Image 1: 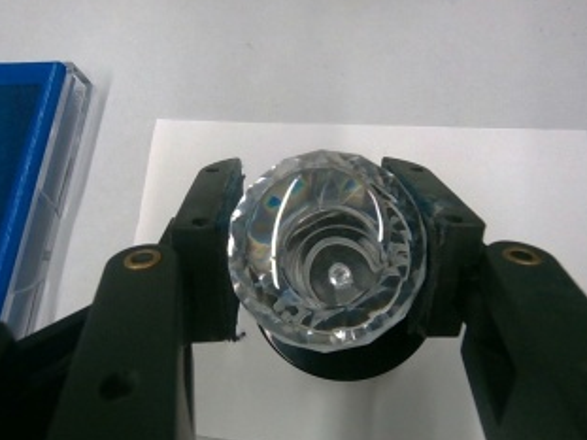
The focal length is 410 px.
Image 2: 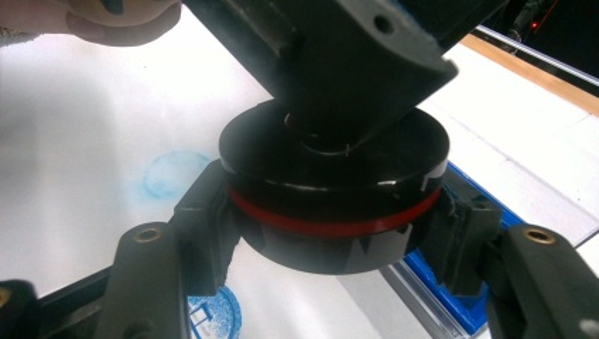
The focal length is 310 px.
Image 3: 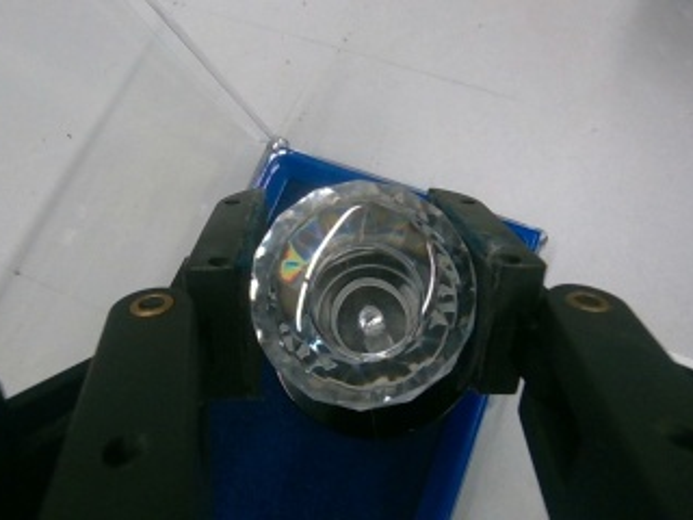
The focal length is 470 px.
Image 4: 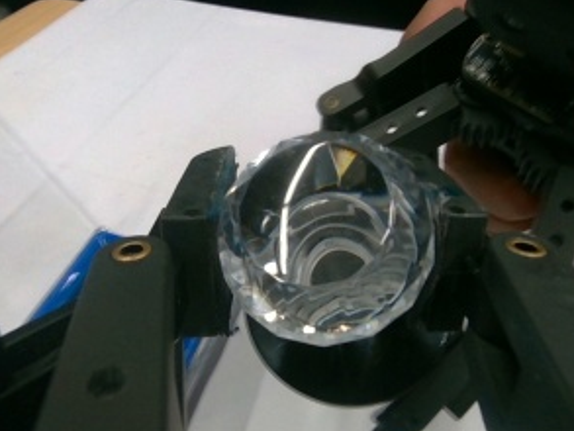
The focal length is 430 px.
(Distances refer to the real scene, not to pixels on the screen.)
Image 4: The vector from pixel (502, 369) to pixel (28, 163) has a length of 23.7 cm.
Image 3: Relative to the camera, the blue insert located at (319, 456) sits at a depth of 12.1 cm.
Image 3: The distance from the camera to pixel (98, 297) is 15.2 cm.
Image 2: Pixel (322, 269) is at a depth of 7.6 cm.
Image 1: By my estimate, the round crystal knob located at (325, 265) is 8.7 cm from the camera.
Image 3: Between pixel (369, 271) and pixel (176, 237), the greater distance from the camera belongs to pixel (176, 237).
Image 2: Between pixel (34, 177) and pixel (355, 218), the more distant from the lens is pixel (34, 177).
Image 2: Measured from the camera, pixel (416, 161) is 6.4 cm away.
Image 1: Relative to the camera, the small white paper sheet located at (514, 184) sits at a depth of 13.0 cm.
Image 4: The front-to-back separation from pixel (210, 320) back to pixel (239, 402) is 11.1 cm.
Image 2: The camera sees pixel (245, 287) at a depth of 15.9 cm.
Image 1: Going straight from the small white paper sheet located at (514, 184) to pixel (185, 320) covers 11.1 cm.
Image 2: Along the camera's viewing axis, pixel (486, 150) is 25.7 cm out.
